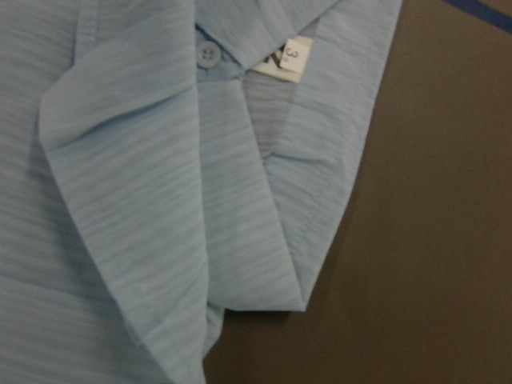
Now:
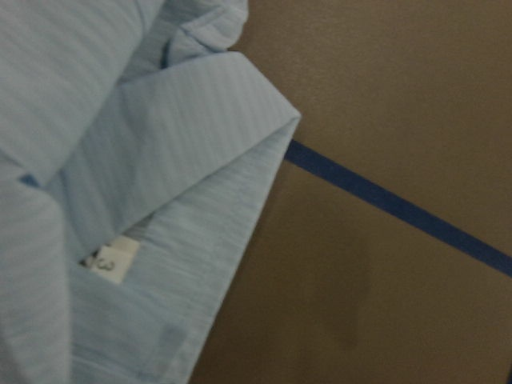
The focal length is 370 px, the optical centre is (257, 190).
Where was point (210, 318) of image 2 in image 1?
[372, 99]
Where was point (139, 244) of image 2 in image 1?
[313, 40]
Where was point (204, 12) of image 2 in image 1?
out of view
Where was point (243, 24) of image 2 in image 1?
out of view
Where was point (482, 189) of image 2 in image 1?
out of view
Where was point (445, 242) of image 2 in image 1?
out of view
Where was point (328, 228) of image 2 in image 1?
[450, 35]
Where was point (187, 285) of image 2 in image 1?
[352, 71]
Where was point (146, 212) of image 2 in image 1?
[316, 15]
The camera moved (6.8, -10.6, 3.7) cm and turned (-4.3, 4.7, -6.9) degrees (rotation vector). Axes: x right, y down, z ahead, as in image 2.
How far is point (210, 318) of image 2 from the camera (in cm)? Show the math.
Match in image 1: (372, 99)
Lens distortion: small
Without the rotation = (372, 99) rotated by (4.3, -4.7, 6.9) degrees = (353, 84)
Disparity in y = 84 - 318 = -234 px
Pixels from centre = 84 - 190 = -106 px
Depth = (focal length × move down - pixels from centre × move ahead) / disparity = (370 × (-10.6) - (-106) × 3.7) / (-234) = (-3922 - (-392.2)) / (-234) = -3529.8 / (-234) = 15.1 cm
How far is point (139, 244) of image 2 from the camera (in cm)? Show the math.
Match in image 1: (313, 40)
Lens distortion: small
Without the rotation = (313, 40) rotated by (4.3, -4.7, 6.9) degrees = (303, 15)
Disparity in y = 15 - 244 = -229 px
Pixels from centre = 15 - 190 = -175 px
Depth = (focal length × move down - pixels from centre × move ahead) / disparity = (370 × (-10.6) - (-175) × 3.7) / (-229) = (-3922 - (-647.5)) / (-229) = -3274.5 / (-229) = 14.3 cm
